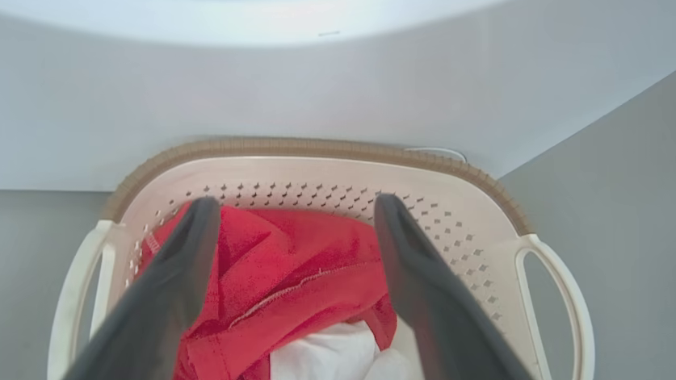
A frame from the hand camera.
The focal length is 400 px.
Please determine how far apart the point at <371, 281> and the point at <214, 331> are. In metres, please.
~0.116m.
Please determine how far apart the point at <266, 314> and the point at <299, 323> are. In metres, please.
~0.024m.
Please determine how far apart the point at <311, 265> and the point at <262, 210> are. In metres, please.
~0.056m.
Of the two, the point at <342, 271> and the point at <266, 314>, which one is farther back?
The point at <342, 271>.
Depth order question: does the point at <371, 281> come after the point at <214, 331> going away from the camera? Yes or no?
Yes.
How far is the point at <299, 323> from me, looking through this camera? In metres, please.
~0.264m.
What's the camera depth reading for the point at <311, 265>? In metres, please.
~0.293m.
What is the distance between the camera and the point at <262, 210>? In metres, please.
~0.303m.
